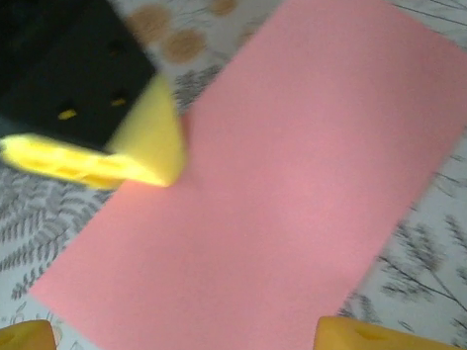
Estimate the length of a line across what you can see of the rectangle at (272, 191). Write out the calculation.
True span ≈ 9.5 cm
Opposite edges: (187, 125), (368, 266)
Span in pixels = √((368 - 187)² + (266 - 125)²) = 229 px
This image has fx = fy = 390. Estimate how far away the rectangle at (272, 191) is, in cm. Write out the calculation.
Depth = focal length × true span / span in pixels = 390 × 9.5 / 229 = 16.2 cm
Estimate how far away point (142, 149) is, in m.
0.128
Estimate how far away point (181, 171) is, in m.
0.153
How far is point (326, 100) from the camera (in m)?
0.169
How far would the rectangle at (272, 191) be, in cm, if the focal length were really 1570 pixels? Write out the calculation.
Depth = focal length × true span / span in pixels = 1570 × 9.5 / 229 = 65.1 cm
